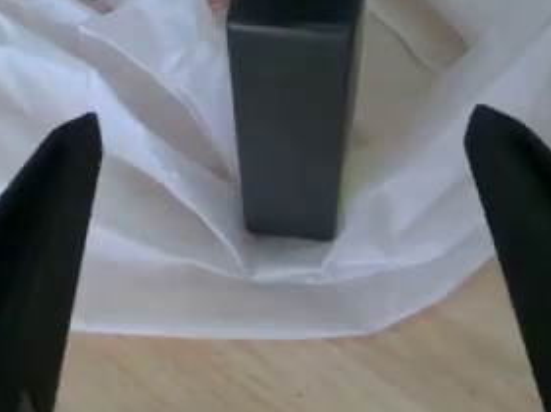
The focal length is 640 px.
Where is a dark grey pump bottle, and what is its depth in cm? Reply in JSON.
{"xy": [299, 38], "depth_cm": 15.0}
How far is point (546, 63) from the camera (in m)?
0.218
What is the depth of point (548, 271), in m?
0.096
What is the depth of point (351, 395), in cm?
21.7
